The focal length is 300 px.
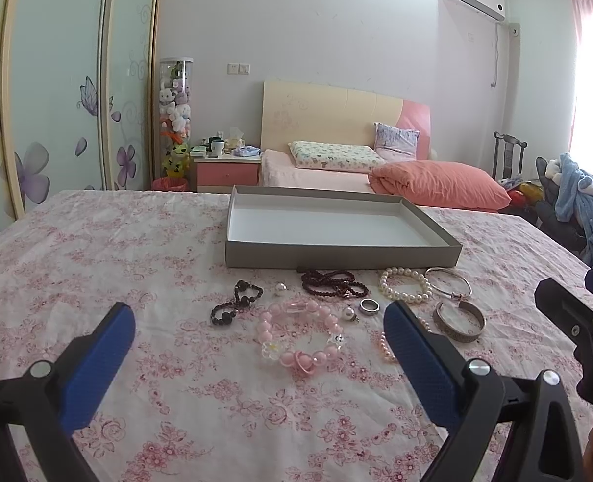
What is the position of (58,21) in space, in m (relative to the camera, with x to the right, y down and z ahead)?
(-0.903, -0.854, 0.646)

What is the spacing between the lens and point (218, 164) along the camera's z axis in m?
1.98

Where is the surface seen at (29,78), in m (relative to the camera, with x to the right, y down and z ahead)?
(-0.901, -0.552, 0.606)

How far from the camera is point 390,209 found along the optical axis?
1.838 ft

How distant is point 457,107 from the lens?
2.42m

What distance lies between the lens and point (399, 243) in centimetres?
44.9

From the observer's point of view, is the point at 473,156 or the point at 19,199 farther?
the point at 473,156

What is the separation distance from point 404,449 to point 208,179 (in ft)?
6.78

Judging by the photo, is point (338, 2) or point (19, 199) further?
point (338, 2)

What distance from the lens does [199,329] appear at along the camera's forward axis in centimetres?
25.0

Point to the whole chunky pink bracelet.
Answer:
(301, 339)

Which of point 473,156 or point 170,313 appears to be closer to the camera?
point 170,313

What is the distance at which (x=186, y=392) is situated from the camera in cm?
19.0

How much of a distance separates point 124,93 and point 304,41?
141.2 cm

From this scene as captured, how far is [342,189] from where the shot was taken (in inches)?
65.16

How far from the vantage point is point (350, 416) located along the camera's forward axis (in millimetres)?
191

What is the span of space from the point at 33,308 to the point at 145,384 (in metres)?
0.16

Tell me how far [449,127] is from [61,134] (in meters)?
3.01
